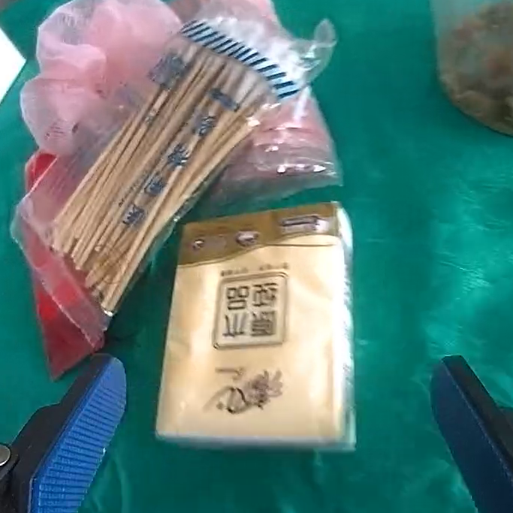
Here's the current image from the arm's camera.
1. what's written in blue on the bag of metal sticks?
the sticks in that bag look wooden, not metal, and the blue print on it is chinese characters.
2. Checking: how far is the tissue pack near x=261, y=333 from my camera right now?
I'd estimate 131 mm.
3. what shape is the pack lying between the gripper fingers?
it's a rectangle, a bit taller than it is wide.
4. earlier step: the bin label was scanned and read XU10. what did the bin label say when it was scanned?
the bin label read XU10.
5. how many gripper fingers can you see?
two
